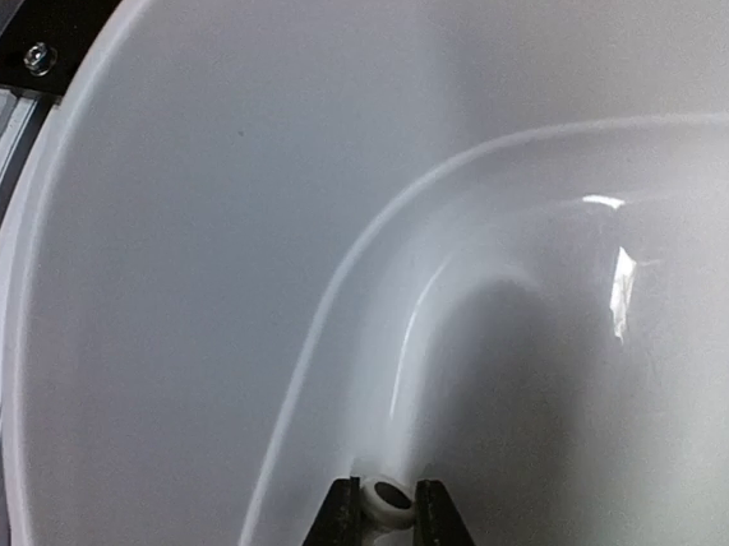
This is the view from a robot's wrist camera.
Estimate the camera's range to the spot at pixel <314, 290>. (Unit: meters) 0.114
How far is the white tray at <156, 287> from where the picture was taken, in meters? 0.107
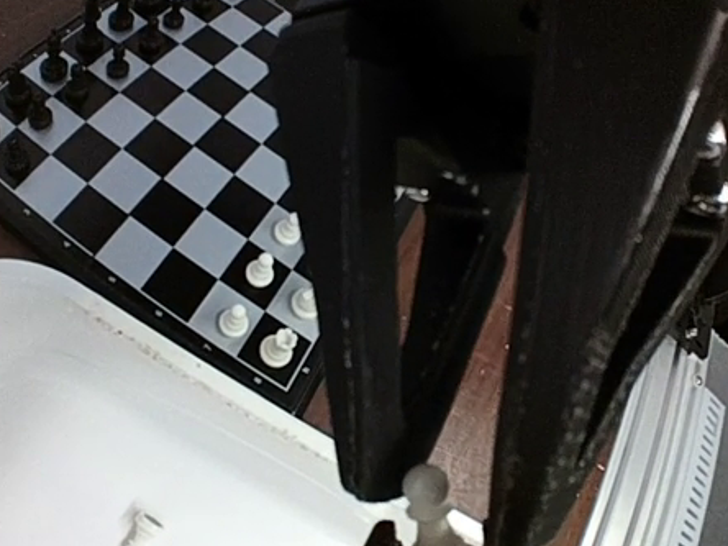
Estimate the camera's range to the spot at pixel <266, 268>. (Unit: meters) 0.297
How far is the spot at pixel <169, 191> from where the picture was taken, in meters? 0.310
